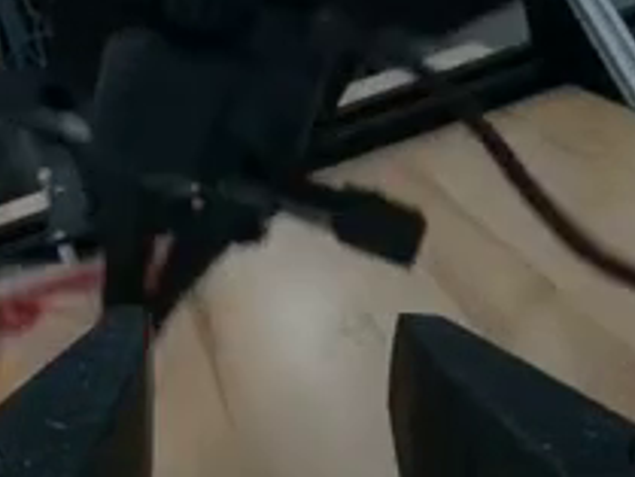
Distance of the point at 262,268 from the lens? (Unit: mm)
I'd estimate 694 mm.
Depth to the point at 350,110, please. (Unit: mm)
Its depth is about 855 mm.
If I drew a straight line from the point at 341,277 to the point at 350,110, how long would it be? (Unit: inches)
Somewhere around 9.7 in.
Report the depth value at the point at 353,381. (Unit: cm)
It's about 54.1 cm away.
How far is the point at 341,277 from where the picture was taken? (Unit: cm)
I'd say 65.1 cm.
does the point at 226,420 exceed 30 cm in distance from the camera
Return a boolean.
true
